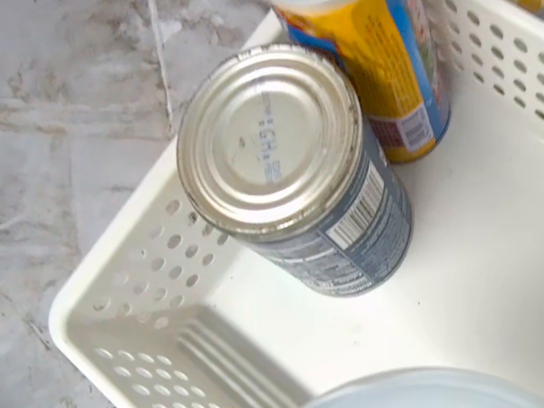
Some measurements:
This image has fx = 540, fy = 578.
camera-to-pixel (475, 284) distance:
29.2 cm
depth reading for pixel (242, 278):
35.9 cm
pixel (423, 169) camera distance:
33.1 cm
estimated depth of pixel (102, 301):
31.0 cm
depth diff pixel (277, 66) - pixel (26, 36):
-26.0 cm
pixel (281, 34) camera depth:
30.7 cm
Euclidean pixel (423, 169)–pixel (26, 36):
34.2 cm
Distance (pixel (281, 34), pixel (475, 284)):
16.2 cm
